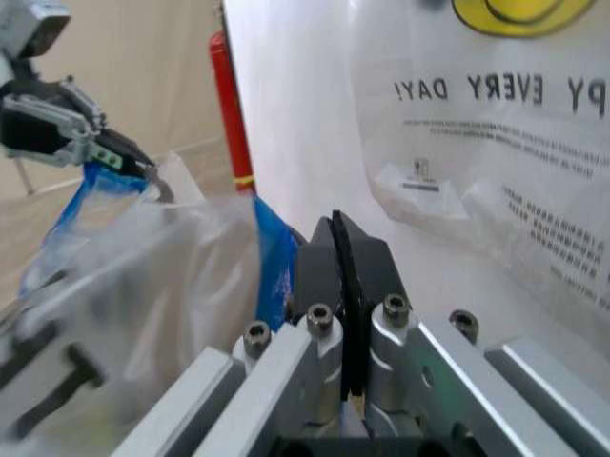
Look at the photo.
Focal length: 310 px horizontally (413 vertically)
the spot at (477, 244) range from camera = 29.4 cm
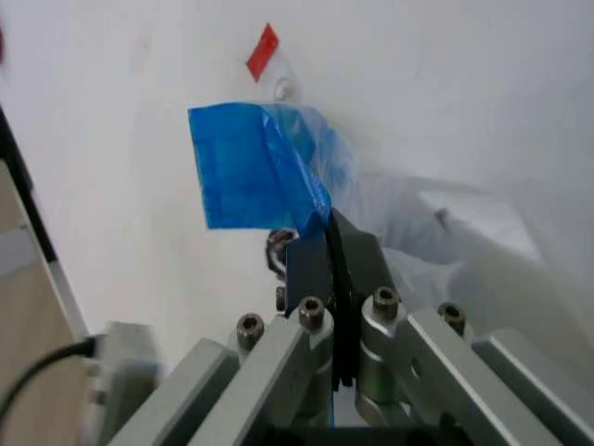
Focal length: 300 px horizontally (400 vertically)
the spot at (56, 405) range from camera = 170.5 cm
